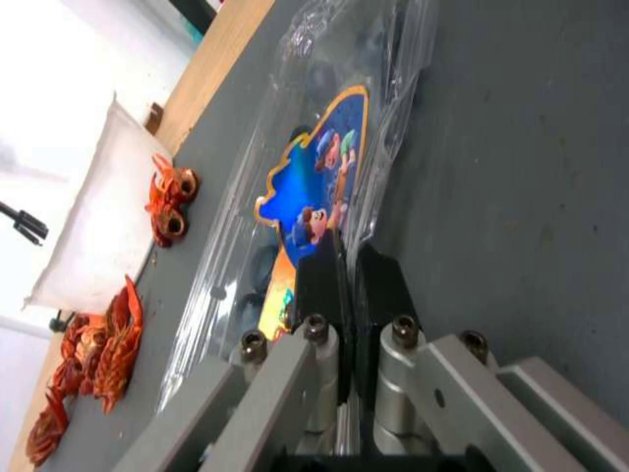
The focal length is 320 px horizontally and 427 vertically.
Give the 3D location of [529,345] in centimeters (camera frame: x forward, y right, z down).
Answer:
(8.9, 6.0, 2.3)

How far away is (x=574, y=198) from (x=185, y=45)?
84.4 centimetres

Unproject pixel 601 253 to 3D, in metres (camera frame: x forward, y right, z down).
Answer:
(0.084, 0.075, 0.003)

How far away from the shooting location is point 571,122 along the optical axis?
0.098 metres

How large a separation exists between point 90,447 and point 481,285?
377 millimetres

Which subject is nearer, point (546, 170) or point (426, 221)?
point (546, 170)

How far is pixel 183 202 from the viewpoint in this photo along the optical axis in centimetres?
32.2

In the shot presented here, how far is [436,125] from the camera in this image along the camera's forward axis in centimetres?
13.5

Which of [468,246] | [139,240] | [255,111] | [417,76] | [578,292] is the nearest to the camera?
[578,292]

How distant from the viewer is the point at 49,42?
1.738ft

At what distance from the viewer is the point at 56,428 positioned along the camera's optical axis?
1.306 feet

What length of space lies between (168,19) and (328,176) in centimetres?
77.0

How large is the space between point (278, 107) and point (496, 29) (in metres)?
0.152

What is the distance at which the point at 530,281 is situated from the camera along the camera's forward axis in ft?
0.306

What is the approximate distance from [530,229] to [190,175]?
0.962ft

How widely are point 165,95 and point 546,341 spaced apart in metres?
0.722

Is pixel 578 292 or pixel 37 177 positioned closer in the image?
pixel 578 292

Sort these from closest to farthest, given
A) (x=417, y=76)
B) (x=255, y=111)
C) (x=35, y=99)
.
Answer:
(x=417, y=76)
(x=255, y=111)
(x=35, y=99)

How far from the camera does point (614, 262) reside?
0.081m

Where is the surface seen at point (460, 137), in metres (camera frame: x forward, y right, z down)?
(0.125, 0.057, -0.030)

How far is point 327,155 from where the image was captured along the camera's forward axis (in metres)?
0.164

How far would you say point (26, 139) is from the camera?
2.234ft

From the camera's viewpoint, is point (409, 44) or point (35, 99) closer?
point (409, 44)
